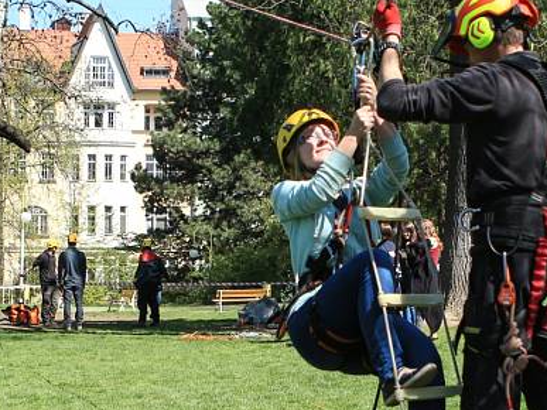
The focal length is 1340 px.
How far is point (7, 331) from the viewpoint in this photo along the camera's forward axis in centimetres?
2456

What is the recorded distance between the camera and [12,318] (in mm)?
29121

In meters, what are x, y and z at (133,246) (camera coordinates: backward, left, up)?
(-62.05, 6.49, -1.94)

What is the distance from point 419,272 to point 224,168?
145ft

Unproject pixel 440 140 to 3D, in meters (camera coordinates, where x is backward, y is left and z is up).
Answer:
(-26.57, -3.28, 1.27)

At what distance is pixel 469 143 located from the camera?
5.47 metres

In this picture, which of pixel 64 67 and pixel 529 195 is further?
pixel 64 67

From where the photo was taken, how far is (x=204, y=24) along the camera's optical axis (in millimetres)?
54357

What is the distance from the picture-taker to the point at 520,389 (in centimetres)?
539

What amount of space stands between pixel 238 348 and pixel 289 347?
90 cm

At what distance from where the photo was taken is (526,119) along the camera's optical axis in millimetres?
5265

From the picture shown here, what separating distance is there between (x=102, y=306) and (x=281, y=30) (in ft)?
91.3

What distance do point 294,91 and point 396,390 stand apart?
20789 mm

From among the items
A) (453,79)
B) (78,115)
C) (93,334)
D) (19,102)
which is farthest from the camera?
(78,115)

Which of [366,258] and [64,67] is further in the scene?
[64,67]

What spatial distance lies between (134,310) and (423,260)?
32623mm

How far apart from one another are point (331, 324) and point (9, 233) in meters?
67.7

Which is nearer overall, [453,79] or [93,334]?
[453,79]

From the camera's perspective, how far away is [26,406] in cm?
1130

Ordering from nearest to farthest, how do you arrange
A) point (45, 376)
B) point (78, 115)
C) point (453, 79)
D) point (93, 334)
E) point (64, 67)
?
point (453, 79)
point (45, 376)
point (93, 334)
point (64, 67)
point (78, 115)

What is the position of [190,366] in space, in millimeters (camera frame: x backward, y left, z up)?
(-15994, 995, -1930)

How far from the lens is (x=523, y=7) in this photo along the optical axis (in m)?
5.52

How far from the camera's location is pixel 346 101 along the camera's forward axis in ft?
82.7
